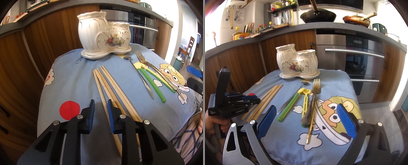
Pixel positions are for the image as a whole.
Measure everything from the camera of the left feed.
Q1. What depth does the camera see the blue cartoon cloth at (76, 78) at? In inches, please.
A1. about 7.1 in

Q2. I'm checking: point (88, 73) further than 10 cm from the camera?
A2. yes

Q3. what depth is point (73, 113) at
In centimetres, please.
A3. about 12.0 cm

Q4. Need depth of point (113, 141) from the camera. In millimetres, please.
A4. about 86 mm

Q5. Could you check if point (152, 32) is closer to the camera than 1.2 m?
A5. yes

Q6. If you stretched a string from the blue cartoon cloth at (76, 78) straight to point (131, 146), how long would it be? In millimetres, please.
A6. about 171 mm

